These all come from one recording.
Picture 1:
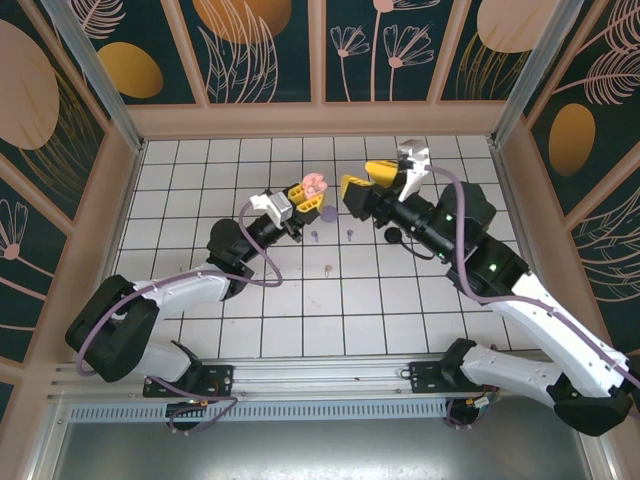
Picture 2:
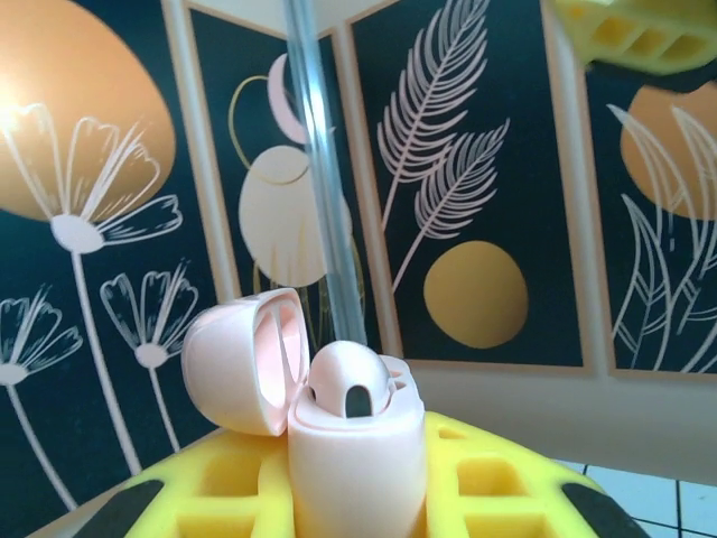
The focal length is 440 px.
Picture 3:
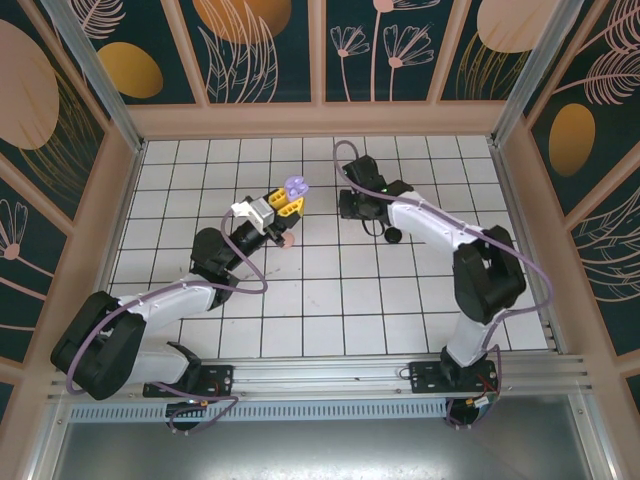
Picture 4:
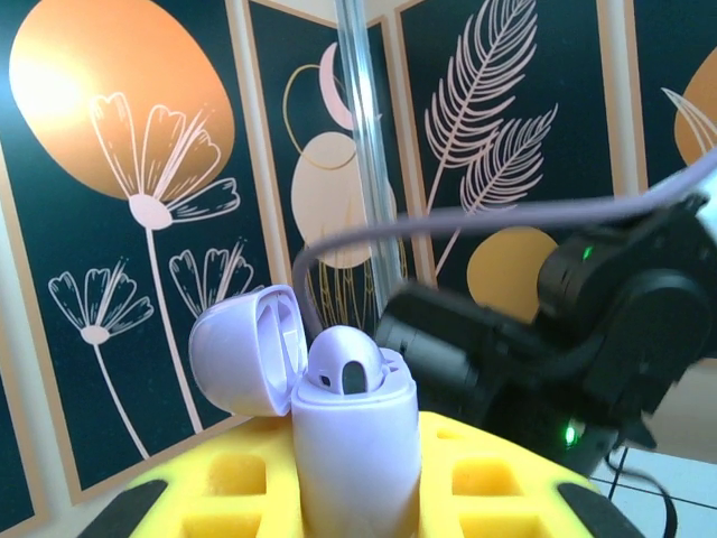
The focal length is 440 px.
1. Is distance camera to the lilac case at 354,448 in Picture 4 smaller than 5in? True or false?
true
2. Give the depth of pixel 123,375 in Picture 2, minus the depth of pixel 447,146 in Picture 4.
-9.6in
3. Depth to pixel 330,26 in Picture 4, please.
around 32.4in
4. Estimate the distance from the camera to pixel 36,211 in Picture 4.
around 18.2in
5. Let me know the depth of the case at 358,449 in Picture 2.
around 2.2in
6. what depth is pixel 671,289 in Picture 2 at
around 22.6in
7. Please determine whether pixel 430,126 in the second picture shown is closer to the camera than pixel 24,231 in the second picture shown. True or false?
false
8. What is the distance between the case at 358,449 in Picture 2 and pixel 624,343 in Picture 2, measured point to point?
around 26.7in
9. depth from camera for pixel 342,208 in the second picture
around 33.2in
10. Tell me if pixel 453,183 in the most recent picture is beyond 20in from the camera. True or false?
true
